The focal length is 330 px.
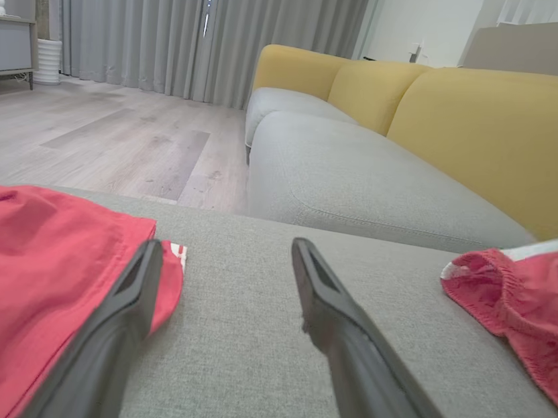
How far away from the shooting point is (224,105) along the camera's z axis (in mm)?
3441

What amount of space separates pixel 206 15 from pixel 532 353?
11.759ft

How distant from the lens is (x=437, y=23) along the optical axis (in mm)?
2010

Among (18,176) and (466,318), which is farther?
(18,176)

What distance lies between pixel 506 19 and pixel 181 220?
1921mm

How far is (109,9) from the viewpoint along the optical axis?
2981 millimetres

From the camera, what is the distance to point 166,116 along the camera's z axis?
241.4 centimetres

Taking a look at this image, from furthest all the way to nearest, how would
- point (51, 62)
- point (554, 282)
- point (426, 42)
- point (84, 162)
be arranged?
1. point (51, 62)
2. point (426, 42)
3. point (84, 162)
4. point (554, 282)

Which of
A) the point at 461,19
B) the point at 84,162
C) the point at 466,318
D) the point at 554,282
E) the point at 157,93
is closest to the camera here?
the point at 554,282

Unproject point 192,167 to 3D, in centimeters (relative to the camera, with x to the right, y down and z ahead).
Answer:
(-42.0, -20.1, 156.0)

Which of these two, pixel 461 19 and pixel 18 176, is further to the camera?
pixel 461 19

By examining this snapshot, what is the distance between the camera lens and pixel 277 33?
3261 mm

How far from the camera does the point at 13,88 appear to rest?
7.241 ft

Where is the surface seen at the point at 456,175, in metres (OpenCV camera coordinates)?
(0.535, -0.102, 1.098)

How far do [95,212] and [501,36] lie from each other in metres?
1.839

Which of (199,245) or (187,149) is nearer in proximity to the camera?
(199,245)

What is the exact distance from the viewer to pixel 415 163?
1.014 m

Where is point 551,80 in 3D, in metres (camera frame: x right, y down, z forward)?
(0.692, -0.330, 0.939)

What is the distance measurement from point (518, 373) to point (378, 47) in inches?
116.29

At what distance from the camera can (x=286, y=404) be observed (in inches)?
7.30

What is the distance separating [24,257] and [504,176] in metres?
1.046

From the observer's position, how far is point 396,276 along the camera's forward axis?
35.4 centimetres

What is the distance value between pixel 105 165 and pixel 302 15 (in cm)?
267.6
